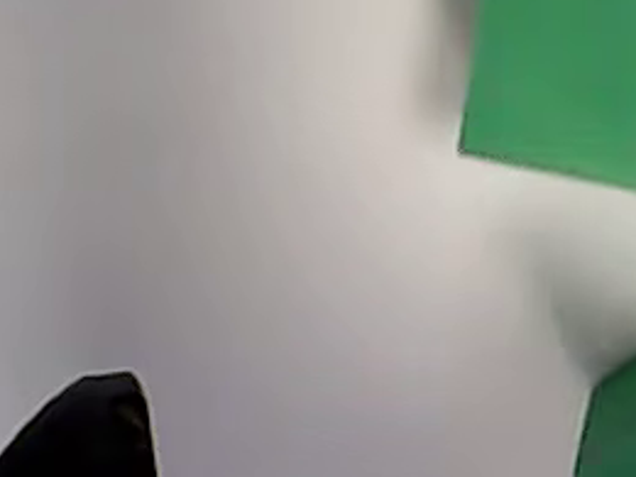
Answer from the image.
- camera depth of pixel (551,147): 5.0 in
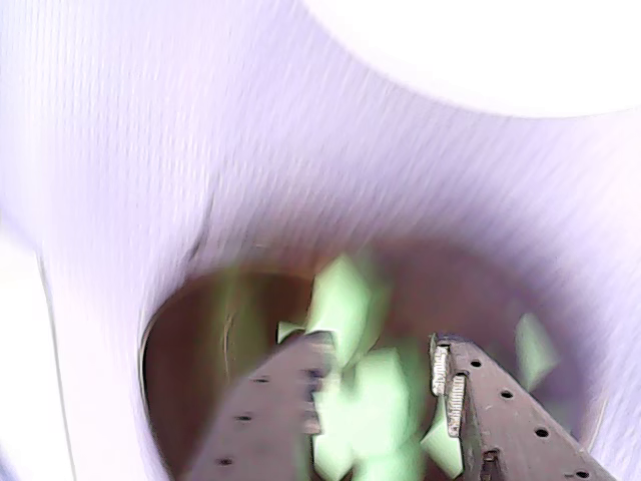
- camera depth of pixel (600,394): 8.6 in
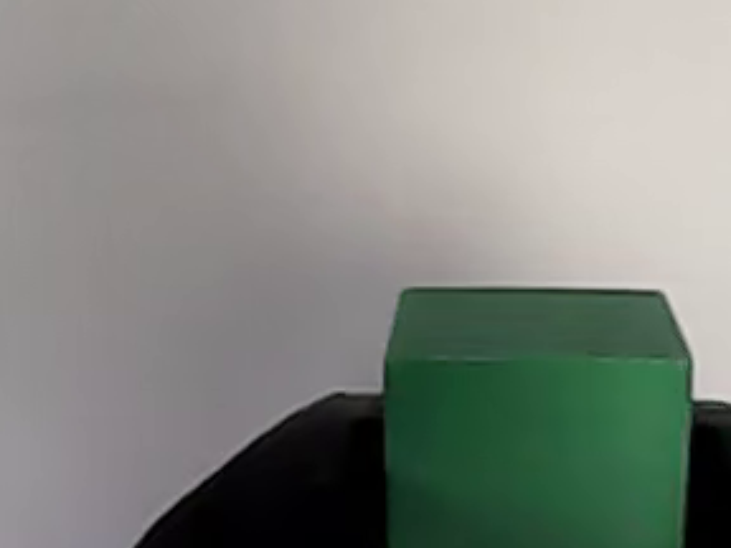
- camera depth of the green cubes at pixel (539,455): 3.9 in
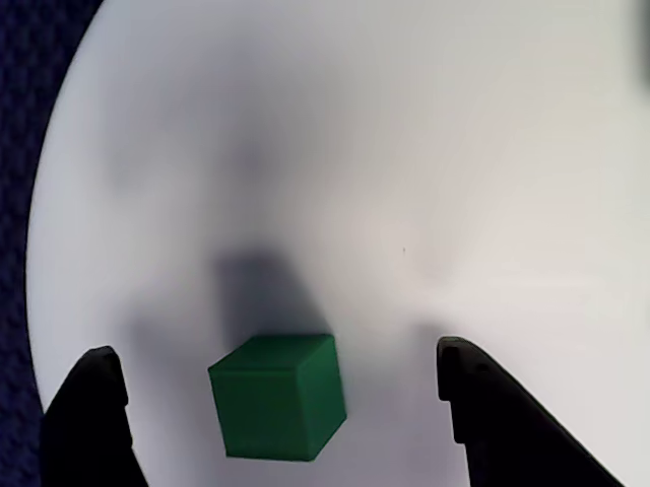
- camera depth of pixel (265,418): 4.3 in
